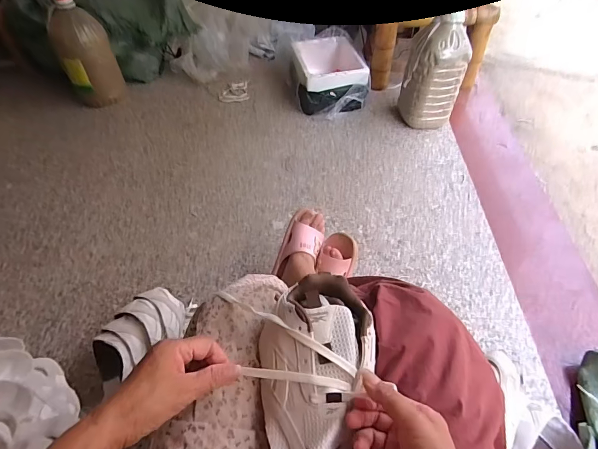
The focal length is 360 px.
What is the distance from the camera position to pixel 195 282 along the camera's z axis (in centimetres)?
95.6

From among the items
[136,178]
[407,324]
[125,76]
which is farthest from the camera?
[125,76]

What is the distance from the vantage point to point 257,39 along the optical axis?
180.2 centimetres

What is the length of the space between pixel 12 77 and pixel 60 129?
1.604 feet

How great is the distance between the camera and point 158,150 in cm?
130.6

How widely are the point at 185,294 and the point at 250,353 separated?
0.58m

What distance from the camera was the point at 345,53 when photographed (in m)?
1.61

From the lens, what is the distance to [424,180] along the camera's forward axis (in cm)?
120.4

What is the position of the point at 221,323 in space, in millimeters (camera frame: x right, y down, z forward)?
(-91, 117, 429)

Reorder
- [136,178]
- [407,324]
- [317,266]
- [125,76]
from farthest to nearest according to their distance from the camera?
[125,76] → [136,178] → [317,266] → [407,324]

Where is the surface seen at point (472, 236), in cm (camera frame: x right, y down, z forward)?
(49.9, 3.5, 104.1)

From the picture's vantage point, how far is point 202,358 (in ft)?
1.19

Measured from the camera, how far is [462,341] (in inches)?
16.62

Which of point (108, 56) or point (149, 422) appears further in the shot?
point (108, 56)

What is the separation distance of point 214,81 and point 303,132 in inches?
20.84

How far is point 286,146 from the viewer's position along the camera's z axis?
1319mm

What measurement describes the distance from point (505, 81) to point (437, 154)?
0.71 meters

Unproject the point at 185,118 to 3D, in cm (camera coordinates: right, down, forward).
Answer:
(-45.0, -41.9, 144.2)

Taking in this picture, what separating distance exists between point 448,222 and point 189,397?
942mm

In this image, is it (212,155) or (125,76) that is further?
(125,76)

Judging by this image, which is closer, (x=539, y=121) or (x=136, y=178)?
(x=136, y=178)

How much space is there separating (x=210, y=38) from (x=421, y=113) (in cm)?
101.0

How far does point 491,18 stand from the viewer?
4.575 feet
